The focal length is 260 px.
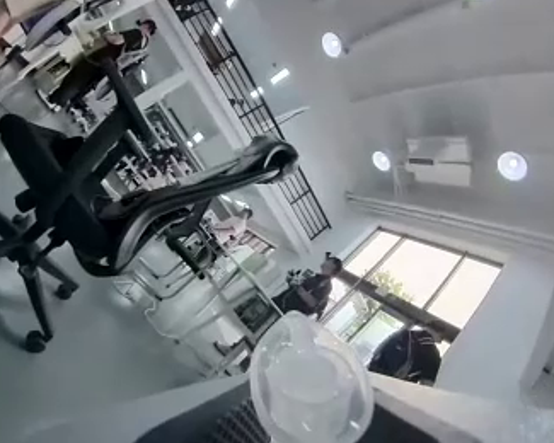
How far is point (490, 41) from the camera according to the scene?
3.32 metres

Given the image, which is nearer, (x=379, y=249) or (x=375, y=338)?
(x=375, y=338)

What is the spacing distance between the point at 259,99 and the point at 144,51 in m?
3.66

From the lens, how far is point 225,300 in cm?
222.3

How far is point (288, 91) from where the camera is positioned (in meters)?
6.70

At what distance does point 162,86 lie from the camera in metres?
5.02

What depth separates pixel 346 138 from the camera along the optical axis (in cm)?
727.0

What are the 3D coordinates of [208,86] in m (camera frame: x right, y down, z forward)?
(-1.560, -3.070, 5.533)

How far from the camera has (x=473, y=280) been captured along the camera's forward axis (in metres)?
4.11

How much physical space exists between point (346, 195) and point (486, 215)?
4111 mm

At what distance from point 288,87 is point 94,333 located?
709.7 centimetres

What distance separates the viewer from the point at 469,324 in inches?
128.64

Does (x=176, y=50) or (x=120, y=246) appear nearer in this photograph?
(x=120, y=246)

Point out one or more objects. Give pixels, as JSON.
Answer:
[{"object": "clear cap", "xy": [311, 389]}]

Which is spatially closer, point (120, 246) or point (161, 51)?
point (120, 246)

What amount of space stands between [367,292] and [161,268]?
4.33 meters

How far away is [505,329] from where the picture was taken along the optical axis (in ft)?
9.32

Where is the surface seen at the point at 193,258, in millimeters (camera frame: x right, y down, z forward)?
(-757, 322, 2278)
